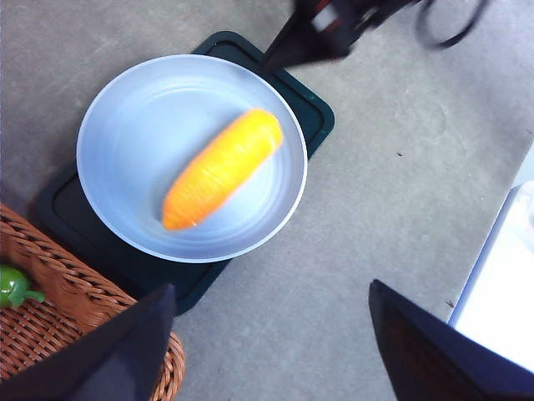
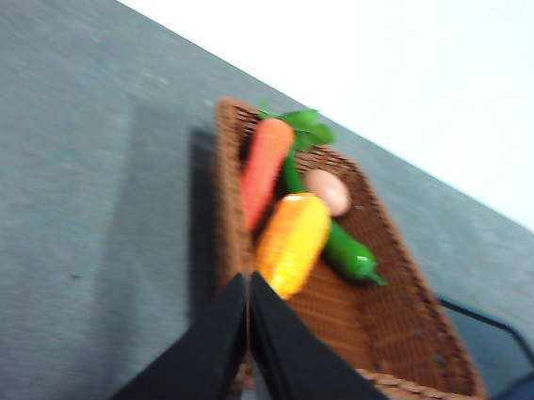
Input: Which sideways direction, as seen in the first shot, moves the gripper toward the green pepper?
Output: Left.
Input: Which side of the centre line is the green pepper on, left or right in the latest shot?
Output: Right.
